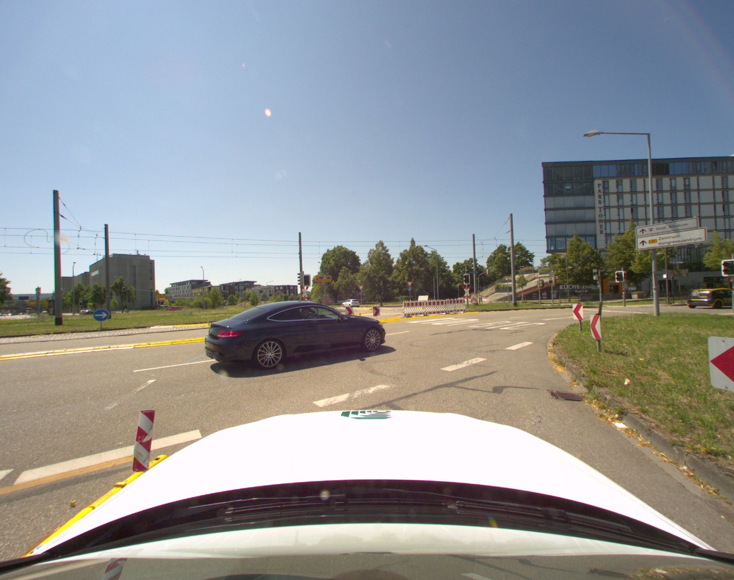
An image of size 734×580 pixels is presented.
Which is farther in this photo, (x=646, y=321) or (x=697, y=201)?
(x=697, y=201)

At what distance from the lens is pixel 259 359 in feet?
20.2

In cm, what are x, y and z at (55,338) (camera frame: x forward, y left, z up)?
(1210, 1266, -193)

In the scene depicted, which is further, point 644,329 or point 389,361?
point 644,329

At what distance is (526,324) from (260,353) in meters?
12.5

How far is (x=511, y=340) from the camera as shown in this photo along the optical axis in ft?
30.9

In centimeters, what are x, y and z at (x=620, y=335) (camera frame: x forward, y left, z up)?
(867, -714, -127)

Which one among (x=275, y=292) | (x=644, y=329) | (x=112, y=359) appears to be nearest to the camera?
(x=112, y=359)

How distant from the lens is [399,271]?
57598 millimetres

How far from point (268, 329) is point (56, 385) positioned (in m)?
3.87

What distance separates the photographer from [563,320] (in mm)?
15702

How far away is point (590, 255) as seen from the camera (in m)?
49.0

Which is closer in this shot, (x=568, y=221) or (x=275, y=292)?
(x=568, y=221)

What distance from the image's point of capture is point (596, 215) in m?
65.5

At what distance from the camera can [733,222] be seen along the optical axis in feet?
218

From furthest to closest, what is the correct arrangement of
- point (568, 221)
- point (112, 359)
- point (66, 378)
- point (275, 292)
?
point (275, 292) → point (568, 221) → point (112, 359) → point (66, 378)

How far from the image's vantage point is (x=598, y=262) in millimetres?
50905

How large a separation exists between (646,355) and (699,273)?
88.0 metres

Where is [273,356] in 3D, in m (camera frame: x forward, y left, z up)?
(6.47, 2.02, -1.41)

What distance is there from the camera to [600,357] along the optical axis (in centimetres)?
574

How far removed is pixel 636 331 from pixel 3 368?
16979 mm

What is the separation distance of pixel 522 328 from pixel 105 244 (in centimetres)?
3414

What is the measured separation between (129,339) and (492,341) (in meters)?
13.3
